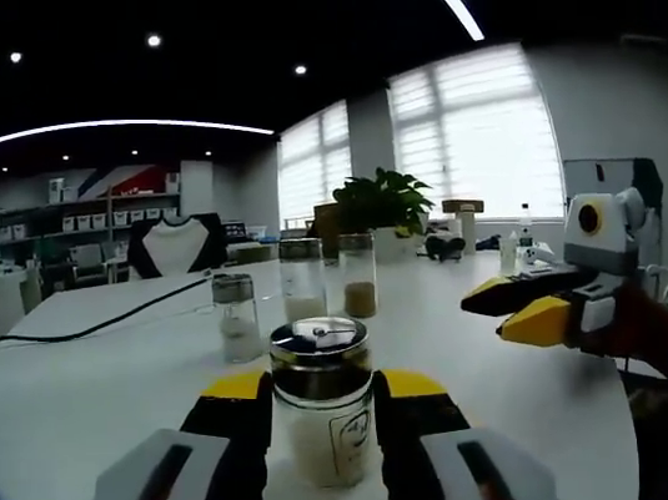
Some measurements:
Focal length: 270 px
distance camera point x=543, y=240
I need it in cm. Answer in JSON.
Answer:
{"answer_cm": 171.2}
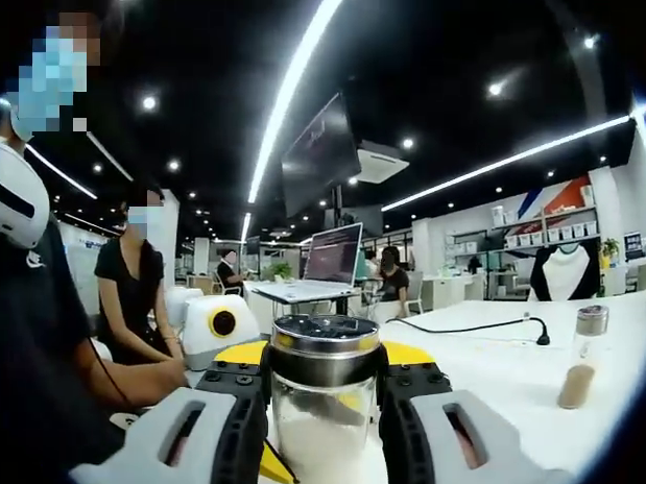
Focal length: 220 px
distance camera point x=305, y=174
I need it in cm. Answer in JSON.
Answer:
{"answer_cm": 95.2}
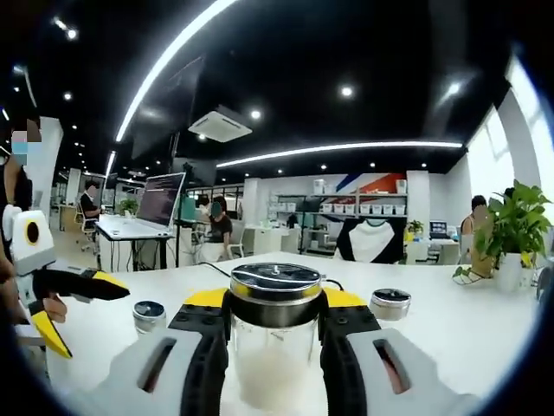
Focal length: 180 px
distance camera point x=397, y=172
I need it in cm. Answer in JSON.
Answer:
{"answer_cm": 422.7}
